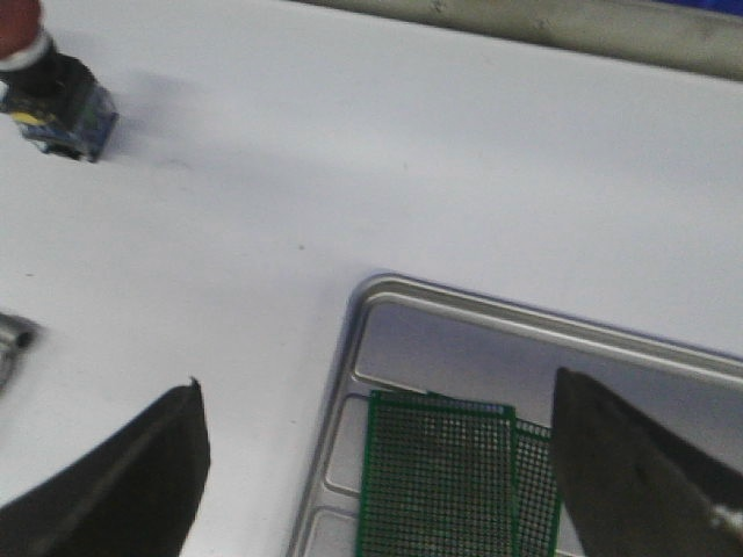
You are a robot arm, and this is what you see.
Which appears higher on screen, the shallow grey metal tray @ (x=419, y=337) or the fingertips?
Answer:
the shallow grey metal tray @ (x=419, y=337)
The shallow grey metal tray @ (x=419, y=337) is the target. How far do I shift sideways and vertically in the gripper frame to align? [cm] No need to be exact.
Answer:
right: 2 cm, down: 5 cm
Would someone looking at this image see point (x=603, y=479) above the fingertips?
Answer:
no
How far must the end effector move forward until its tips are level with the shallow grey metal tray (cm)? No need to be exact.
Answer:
approximately 13 cm
